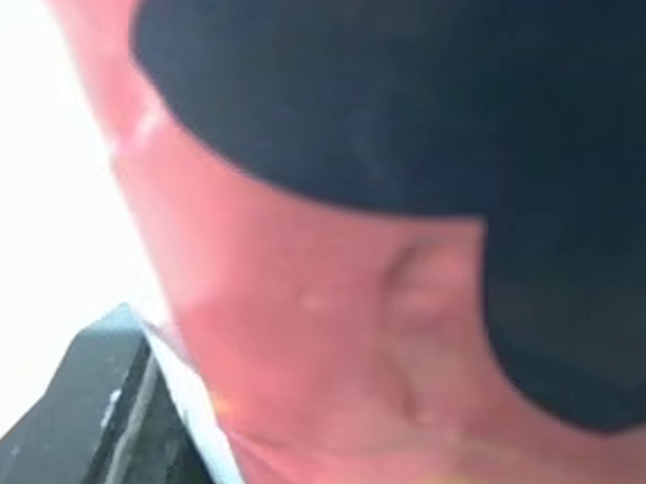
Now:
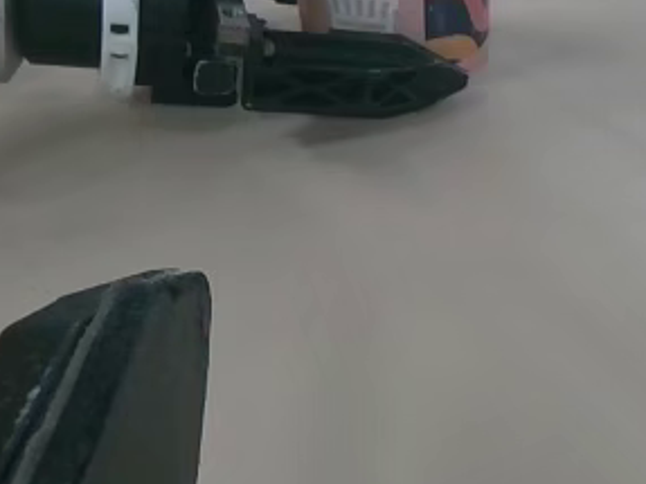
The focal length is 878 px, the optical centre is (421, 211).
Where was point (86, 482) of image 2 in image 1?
on the gripper
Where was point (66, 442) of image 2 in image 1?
on the gripper
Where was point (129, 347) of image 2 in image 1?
on the gripper
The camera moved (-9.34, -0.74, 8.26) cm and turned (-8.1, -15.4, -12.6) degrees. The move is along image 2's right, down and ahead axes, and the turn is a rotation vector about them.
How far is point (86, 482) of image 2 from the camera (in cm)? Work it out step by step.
Same point in image 1: it moves with the camera, so can't triangulate
Depth ≈ 6.0 cm
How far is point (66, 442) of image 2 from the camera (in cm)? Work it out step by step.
Same point in image 1: it moves with the camera, so can't triangulate
Depth ≈ 6.1 cm
